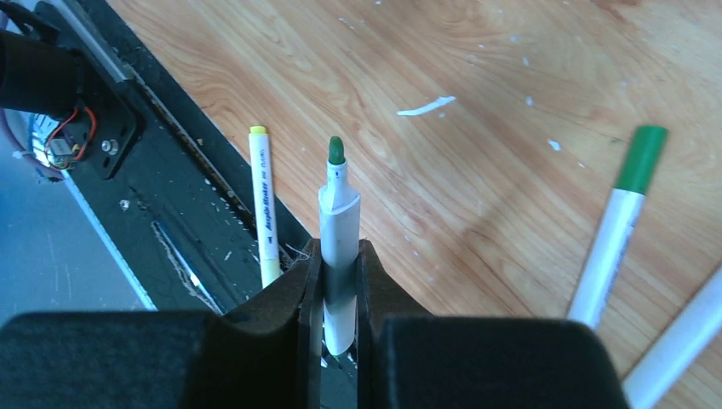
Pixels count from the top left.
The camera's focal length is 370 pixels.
<question>The length of the green cap at (x=650, y=136) is what?</question>
<answer>approximately 1.2 inches</answer>
<question>Would you mind estimating how wide the white pen at (x=339, y=199) is?</question>
<answer>approximately 0.4 inches</answer>
<question>How far away does the white pen at (x=339, y=199) sit from the point where this was shot?</question>
<answer>approximately 4.0 inches</answer>
<question>In the actual world, the white pen at (x=339, y=199) is how far from the green cap at (x=650, y=136)?</question>
<answer>approximately 5.9 inches</answer>
